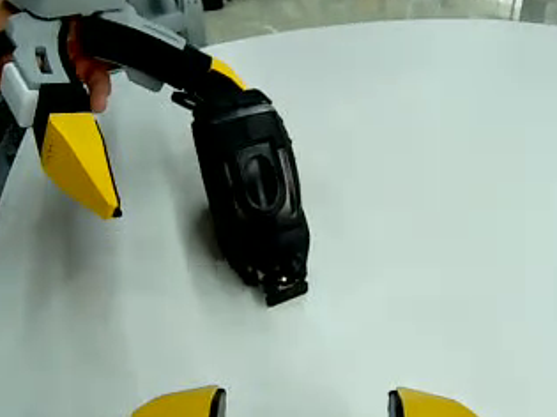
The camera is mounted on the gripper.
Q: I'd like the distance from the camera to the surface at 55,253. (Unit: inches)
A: 9.1 in
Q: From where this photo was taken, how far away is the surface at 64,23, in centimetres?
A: 16.6 cm
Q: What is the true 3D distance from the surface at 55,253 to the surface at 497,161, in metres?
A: 0.347 m
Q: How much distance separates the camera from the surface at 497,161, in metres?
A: 0.268 m
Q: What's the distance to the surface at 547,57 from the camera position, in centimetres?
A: 45.0 cm
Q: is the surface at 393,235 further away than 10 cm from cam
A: yep
